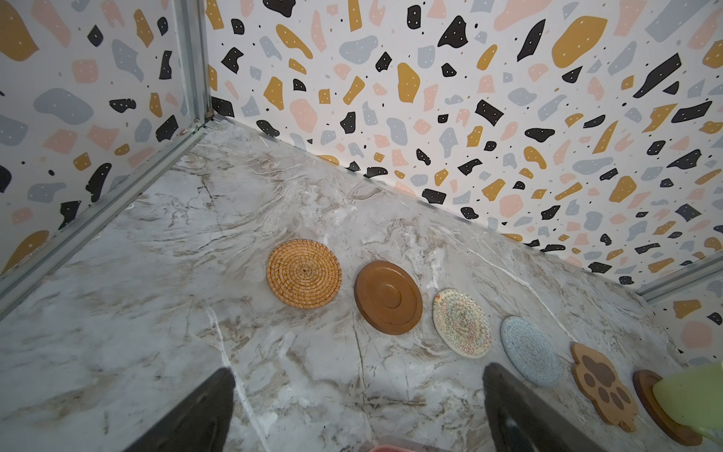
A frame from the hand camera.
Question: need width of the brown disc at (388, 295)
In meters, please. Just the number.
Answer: 0.108

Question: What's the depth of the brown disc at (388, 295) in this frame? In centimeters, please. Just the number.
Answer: 38.6

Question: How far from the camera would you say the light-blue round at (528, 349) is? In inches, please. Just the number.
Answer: 16.6

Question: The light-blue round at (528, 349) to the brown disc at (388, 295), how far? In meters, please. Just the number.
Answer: 0.258

